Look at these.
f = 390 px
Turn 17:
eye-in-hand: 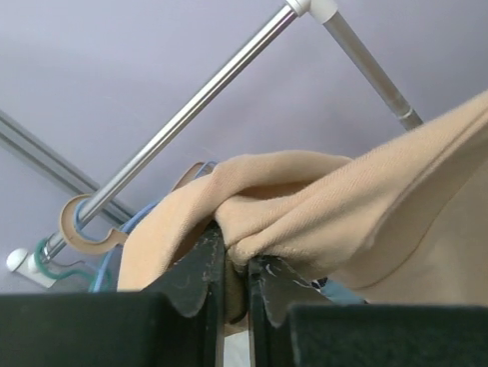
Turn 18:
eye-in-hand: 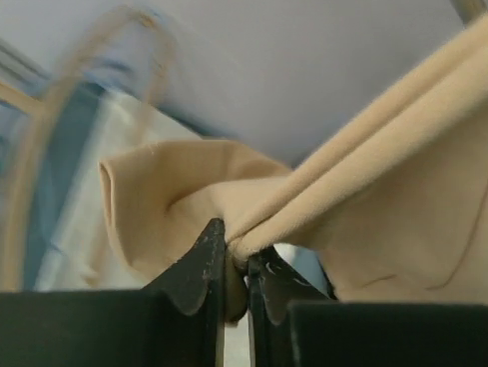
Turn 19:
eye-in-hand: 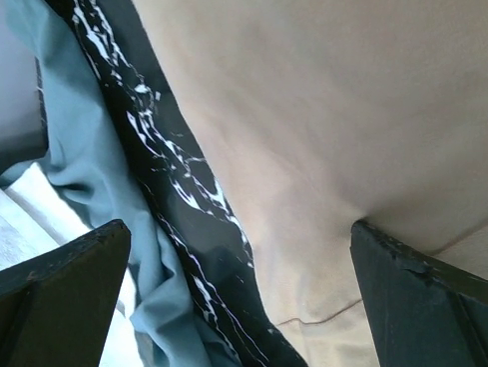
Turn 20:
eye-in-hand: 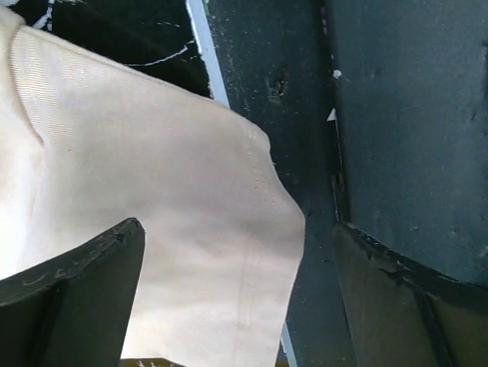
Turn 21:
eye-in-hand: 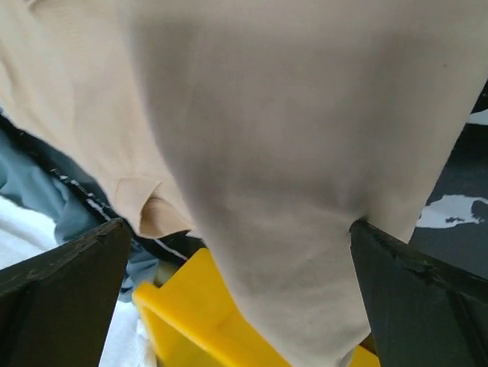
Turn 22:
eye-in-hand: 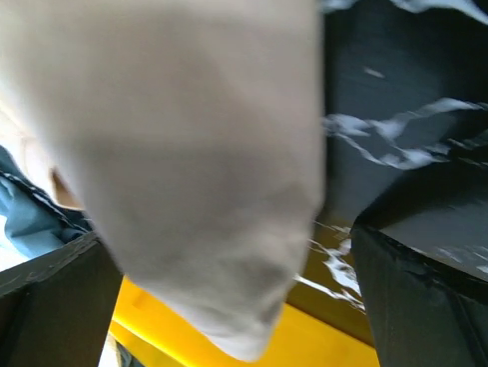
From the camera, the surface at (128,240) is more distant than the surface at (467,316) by 45 millimeters.
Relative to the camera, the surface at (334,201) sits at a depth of 145 millimeters.
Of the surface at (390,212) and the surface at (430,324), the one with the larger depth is the surface at (390,212).
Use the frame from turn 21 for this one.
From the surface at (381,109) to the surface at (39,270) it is 105 millimeters.
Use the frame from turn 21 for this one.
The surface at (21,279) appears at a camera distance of 87 millimeters.
